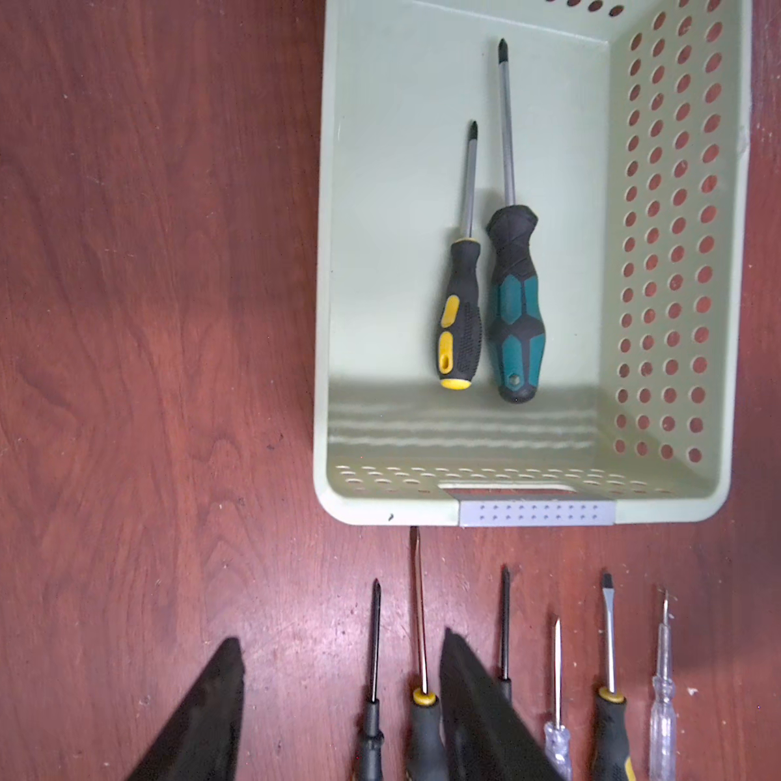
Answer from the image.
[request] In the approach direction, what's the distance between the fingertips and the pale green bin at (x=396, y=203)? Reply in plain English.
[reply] The along-axis distance from the fingertips to the pale green bin at (x=396, y=203) works out to 23.5 cm.
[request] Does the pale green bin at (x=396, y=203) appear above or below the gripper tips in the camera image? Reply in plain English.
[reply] The pale green bin at (x=396, y=203) appears above the gripper tips in the camera image.
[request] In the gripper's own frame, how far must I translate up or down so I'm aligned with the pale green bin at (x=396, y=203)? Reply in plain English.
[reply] For the arm to point straight at the pale green bin at (x=396, y=203), its up/down shift in gripper coordinates is 6.8 cm up.
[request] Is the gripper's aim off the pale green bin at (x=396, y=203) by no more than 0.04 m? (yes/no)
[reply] no
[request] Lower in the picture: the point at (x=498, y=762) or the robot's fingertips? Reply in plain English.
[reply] The point at (x=498, y=762) is lower in the picture.
